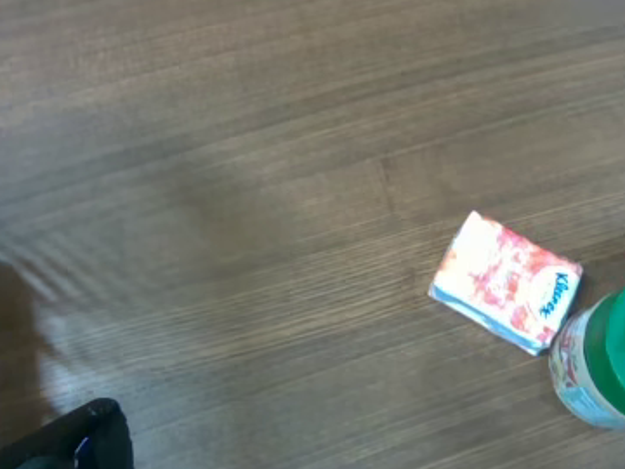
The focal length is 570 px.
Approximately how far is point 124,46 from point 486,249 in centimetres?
28.5

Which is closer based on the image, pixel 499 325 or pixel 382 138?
pixel 499 325

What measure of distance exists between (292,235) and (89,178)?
134 millimetres

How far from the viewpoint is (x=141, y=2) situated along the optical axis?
1.394 ft

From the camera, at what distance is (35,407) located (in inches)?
13.04

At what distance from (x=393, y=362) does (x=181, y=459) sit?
124 millimetres

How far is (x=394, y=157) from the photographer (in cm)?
36.5

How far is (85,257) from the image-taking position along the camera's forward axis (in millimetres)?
359

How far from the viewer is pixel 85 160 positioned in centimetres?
38.3

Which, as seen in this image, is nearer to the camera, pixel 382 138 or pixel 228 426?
pixel 228 426

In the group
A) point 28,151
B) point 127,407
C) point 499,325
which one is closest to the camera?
point 499,325

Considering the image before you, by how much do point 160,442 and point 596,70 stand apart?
368mm

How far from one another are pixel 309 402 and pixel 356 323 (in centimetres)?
5.0

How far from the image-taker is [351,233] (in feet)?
1.145

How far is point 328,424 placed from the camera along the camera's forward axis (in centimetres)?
31.2

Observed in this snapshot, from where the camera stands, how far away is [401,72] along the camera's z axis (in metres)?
0.387

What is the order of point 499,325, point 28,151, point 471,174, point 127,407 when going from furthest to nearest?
point 28,151 > point 471,174 > point 127,407 > point 499,325

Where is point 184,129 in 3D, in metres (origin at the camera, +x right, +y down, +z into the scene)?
(-0.081, -0.069, 0.385)

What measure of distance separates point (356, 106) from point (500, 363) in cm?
19.1

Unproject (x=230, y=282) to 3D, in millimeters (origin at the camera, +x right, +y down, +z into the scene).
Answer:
(-47, 28, 345)

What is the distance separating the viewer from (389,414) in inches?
12.20

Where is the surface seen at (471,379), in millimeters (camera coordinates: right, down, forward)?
(91, 83, 312)
